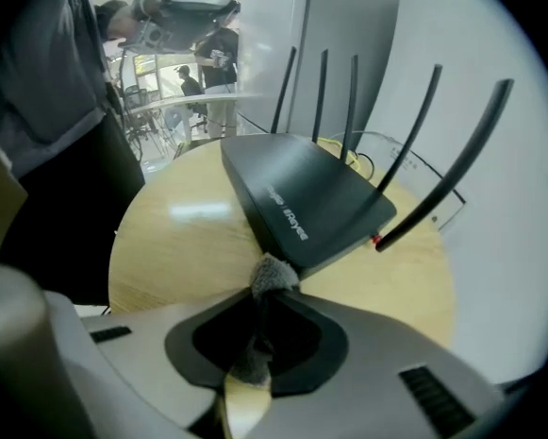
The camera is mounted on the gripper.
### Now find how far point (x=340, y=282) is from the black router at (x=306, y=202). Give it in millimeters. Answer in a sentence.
distance from the black router at (x=306, y=202) to point (x=340, y=282) is roughly 90 mm

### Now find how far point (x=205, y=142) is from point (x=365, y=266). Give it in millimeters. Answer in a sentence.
distance from point (x=365, y=266) to point (x=205, y=142) is roughly 1111 mm

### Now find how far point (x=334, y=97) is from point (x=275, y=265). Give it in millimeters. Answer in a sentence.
distance from point (x=275, y=265) to point (x=334, y=97) is roughly 632 mm

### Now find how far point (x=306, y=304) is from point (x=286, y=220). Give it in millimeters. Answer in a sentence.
distance from point (x=286, y=220) to point (x=306, y=304) is roughly 66 mm

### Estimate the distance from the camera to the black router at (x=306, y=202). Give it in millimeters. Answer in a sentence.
The depth of the black router at (x=306, y=202) is 137 mm.

